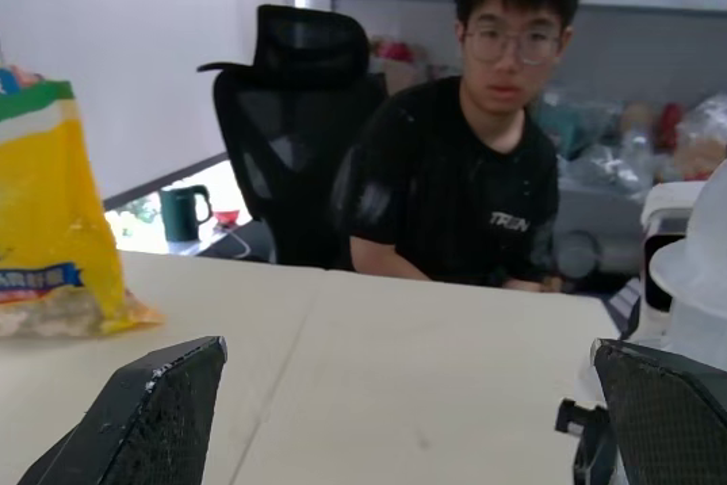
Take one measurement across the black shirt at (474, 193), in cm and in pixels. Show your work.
Real size ~ 40.3 cm
Edge pixels: (363, 135), (551, 234)
Size in the image = sqrt((551 - 363)**2 + (234 - 135)**2) = 212 px
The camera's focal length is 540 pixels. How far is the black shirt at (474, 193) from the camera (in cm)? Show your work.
Distance from the camera = focal length * real size / size in the image = 540 * 40.3 / 212 = 102.7 cm
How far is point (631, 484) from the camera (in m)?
0.090
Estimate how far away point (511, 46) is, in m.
0.818
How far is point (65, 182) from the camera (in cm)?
47.7
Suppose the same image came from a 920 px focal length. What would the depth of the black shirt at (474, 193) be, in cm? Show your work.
Distance from the camera = focal length * real size / size in the image = 920 * 40.3 / 212 = 174.9 cm
